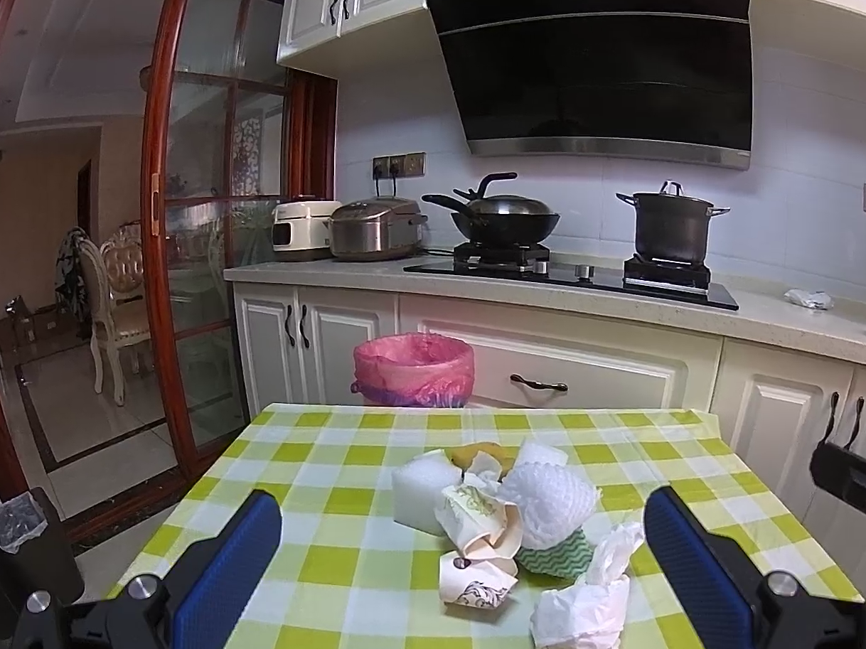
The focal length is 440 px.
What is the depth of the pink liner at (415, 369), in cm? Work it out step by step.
Real span ≈ 23.9 cm
Opposite edges: (353, 369), (475, 369)
Apparent span = 475 - 353 = 122 px
Depth = focal length * real span / apparent span = 440 * 23.9 / 122 = 86.2 cm
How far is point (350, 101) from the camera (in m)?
1.624
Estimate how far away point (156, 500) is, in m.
1.334
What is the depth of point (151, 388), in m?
2.333
